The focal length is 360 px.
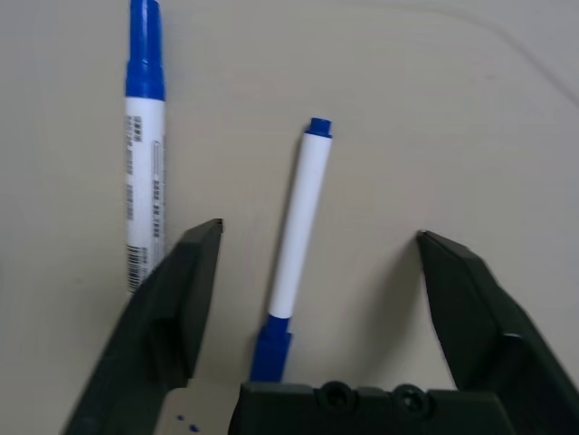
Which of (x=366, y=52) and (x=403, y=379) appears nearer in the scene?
(x=366, y=52)

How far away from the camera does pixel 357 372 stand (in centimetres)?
13.8

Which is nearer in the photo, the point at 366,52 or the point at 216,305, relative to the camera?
the point at 366,52

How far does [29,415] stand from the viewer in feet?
0.547

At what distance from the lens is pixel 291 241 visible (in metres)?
0.126

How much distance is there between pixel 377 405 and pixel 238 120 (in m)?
0.097

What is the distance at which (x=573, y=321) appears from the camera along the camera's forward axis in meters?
0.122

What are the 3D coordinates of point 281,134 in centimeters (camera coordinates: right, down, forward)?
(-0.2, -2.9, 12.3)

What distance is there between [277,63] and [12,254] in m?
0.134

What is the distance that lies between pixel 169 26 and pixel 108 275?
0.319 feet

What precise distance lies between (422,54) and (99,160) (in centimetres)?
12.0

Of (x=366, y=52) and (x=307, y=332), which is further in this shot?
(x=307, y=332)

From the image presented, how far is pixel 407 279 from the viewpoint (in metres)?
0.128

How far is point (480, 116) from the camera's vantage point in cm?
11.3

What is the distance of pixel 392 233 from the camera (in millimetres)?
125

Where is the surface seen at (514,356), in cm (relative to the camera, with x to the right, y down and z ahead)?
(4.8, 2.9, 7.5)

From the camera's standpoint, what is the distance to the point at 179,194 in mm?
132

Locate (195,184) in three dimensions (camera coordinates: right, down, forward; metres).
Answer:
(-0.034, -0.013, 0.131)

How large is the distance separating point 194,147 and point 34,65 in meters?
0.066

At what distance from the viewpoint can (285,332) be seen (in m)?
0.136

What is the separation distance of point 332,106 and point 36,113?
111 mm
